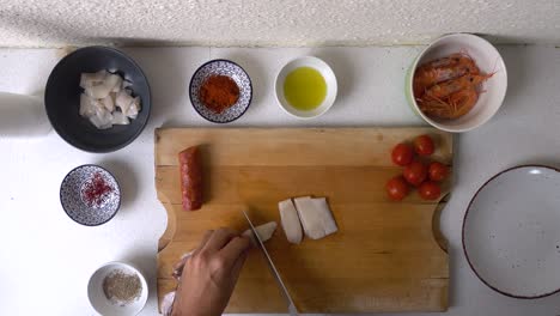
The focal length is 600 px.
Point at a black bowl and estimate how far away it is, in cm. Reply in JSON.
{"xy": [71, 98], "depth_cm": 89.6}
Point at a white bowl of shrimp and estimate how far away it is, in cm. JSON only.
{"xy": [457, 83], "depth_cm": 87.7}
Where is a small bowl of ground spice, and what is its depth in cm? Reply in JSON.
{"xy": [220, 91], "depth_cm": 89.7}
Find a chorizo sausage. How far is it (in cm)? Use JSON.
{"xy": [190, 178], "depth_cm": 89.7}
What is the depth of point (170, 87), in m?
0.929
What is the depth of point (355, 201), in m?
0.924
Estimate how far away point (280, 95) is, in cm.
89.8
